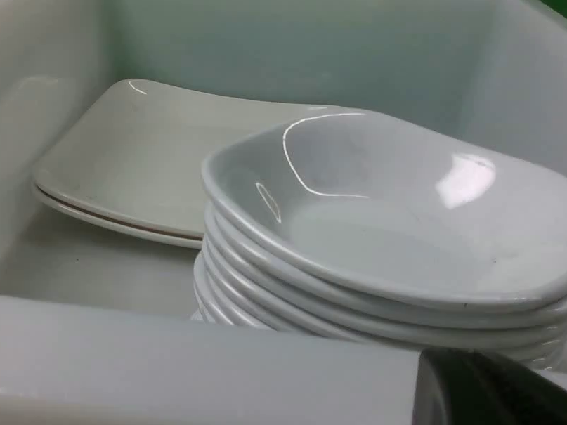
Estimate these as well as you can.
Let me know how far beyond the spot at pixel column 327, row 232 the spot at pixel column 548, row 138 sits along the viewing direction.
0.21 metres
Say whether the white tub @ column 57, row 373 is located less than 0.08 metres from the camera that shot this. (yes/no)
No
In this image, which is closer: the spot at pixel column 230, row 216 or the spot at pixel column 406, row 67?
The spot at pixel column 230, row 216
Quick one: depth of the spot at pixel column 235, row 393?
0.13 metres
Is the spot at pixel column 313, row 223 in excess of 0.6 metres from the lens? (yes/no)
No
